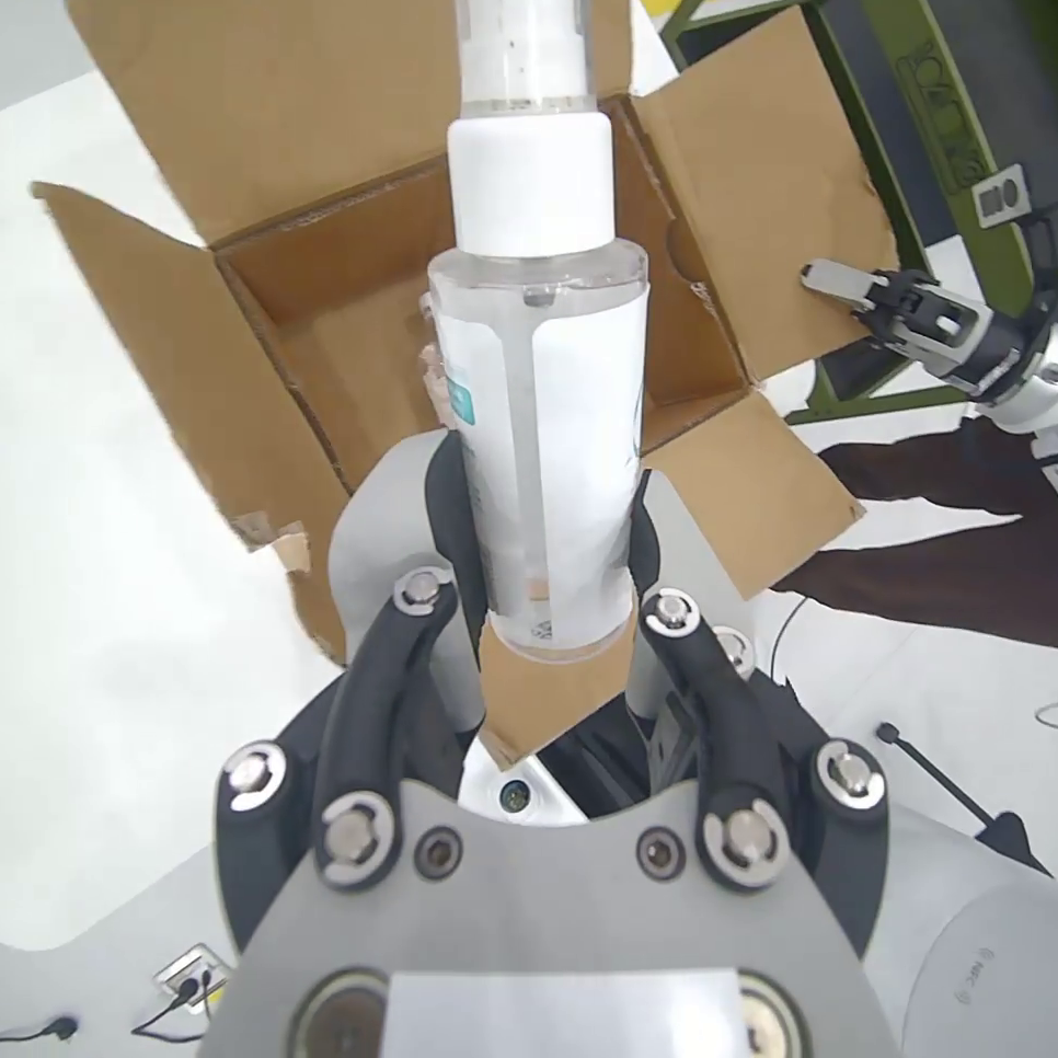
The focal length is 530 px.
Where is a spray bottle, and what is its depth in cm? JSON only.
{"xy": [543, 383], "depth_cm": 9.1}
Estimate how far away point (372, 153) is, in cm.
29.1
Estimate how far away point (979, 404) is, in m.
0.36
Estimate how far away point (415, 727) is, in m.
0.08
